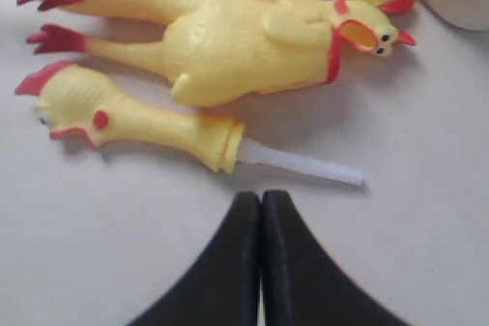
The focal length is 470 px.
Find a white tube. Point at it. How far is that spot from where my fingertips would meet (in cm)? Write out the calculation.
Where the fingertips would meet: pixel (259, 224), depth ≈ 12.0 cm
White tube: pixel (253, 153), depth ≈ 35.6 cm
Forward = object depth − fingertip depth = 35.6 − 12.0 = 23.6 cm
Right of the fingertips ≈ -0.5 cm
Down from the fingertips ≈ 0.9 cm
Straight-line distance = √(forward² + right² + down²) = √(23.6² + (-0.5)² + 0.9²) = 23.6 cm
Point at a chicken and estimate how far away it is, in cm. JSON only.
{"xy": [229, 46], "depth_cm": 31.1}
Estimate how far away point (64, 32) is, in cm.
36.2
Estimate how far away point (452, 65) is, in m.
0.412
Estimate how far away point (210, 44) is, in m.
0.310
